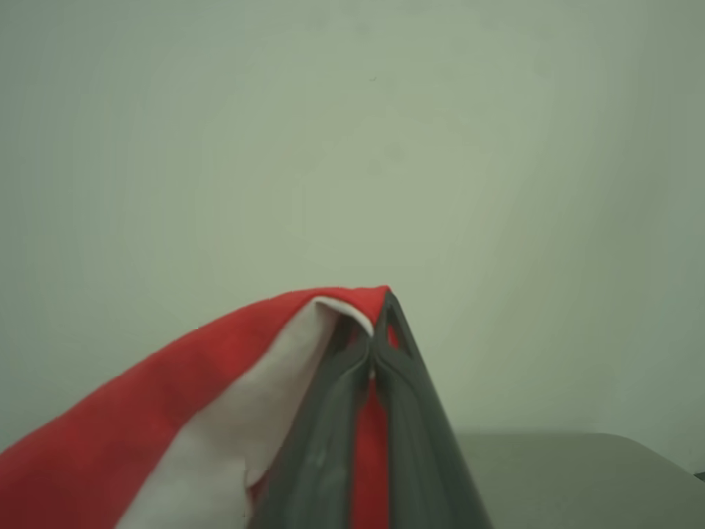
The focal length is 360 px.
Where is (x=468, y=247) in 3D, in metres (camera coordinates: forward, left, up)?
(0.592, -0.196, 0.029)

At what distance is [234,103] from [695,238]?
0.970 metres

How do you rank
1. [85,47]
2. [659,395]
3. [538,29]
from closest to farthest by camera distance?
1. [85,47]
2. [538,29]
3. [659,395]

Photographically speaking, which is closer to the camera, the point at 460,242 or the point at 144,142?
the point at 144,142

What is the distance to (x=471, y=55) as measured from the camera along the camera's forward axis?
514 millimetres

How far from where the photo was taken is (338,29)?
461 millimetres

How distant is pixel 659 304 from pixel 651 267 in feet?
0.359

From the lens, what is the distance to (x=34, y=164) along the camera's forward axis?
0.413m

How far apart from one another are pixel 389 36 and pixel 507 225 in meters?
0.340

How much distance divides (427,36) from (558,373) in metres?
0.688

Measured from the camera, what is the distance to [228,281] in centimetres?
50.1

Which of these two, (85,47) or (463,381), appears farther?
(463,381)

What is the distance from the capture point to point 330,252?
529 millimetres

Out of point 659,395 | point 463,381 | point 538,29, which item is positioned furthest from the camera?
point 659,395

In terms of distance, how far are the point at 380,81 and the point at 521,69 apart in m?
0.231

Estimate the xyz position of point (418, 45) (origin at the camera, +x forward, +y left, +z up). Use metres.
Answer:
(0.491, -0.088, 0.293)

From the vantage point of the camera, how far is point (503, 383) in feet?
2.258

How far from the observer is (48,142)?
41.2 cm

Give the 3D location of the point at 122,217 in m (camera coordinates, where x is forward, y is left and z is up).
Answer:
(0.449, 0.273, 0.055)

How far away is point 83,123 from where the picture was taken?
417 millimetres

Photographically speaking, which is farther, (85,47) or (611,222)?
(611,222)

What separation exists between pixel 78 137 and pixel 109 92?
2.35 inches

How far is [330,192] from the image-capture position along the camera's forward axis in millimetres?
509
